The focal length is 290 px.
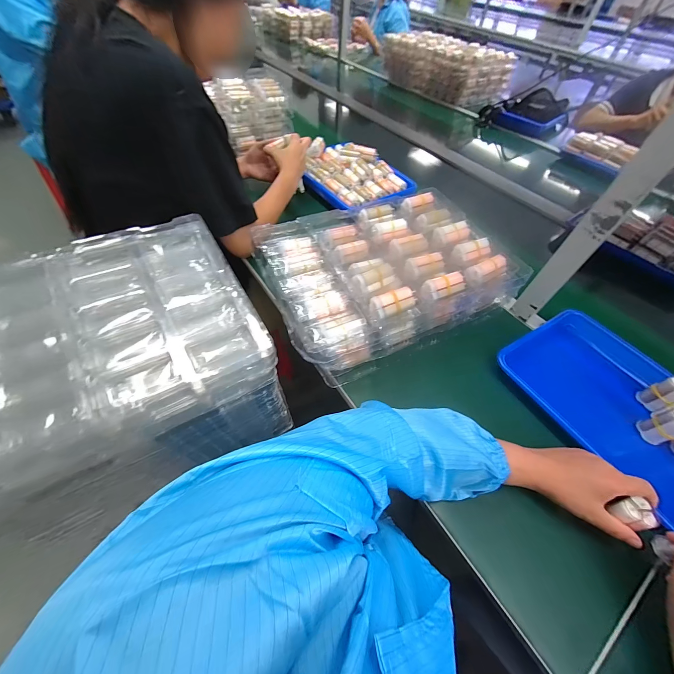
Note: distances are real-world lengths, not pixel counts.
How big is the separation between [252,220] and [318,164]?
382mm

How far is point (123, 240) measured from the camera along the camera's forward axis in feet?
1.448

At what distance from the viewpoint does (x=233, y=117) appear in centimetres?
84.4

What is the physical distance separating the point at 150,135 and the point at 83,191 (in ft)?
0.554

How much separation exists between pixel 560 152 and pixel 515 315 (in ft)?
3.380

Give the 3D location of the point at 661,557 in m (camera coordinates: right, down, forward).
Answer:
(0.390, 0.265, 0.347)

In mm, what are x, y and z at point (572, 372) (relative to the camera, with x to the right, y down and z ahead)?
(464, 70, 569)

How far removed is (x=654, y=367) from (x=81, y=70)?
3.464ft

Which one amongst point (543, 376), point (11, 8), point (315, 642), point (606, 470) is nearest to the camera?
point (315, 642)

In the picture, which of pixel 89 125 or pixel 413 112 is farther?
pixel 413 112

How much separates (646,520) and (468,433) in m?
0.216

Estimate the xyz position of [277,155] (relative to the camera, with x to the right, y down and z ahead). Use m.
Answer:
(-0.146, -0.444, 0.708)

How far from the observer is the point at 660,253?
0.708m

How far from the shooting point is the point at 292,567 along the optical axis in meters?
0.133

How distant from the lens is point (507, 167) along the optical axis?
1377 mm

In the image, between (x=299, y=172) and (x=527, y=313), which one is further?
(x=299, y=172)

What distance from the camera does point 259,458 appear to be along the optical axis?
20.8 centimetres

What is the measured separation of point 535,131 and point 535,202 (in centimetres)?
55.7

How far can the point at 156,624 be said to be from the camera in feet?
0.336

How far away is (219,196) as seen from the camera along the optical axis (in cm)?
54.4

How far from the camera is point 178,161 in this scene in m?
0.513

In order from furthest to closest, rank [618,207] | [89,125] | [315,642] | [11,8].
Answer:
[11,8]
[89,125]
[618,207]
[315,642]

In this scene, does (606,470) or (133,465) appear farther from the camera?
(133,465)
